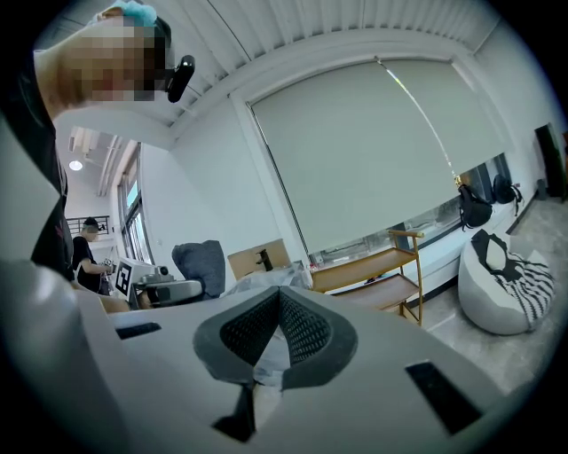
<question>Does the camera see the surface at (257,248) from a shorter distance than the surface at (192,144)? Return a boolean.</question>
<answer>True</answer>
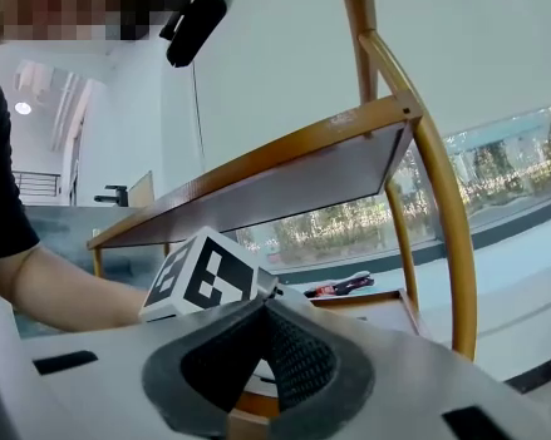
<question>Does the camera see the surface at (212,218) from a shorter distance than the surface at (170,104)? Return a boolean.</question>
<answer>True</answer>
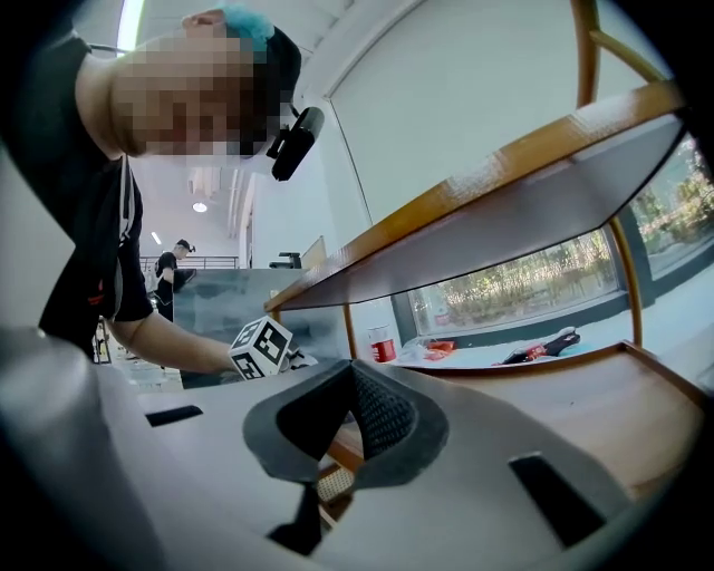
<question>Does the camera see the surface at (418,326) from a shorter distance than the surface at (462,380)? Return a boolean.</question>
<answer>False</answer>
